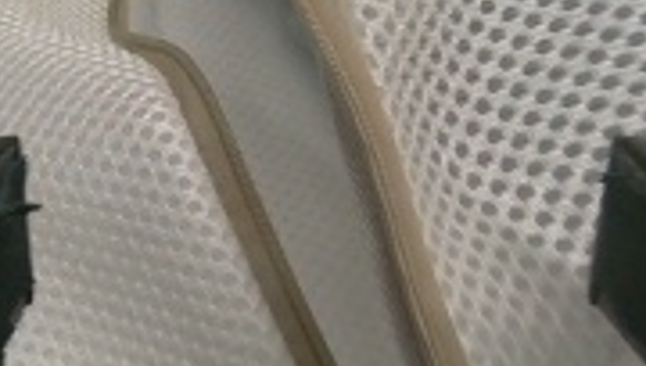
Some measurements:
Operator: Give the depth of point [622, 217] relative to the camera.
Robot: Approx. 3.7 in
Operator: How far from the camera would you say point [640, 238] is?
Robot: Approx. 3.6 in
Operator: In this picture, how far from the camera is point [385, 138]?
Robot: Approx. 6.1 in
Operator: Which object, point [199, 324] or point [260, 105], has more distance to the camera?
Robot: Point [260, 105]
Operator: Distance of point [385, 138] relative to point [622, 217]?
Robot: Approx. 2.6 in
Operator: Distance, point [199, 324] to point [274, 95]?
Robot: Approx. 2.9 in
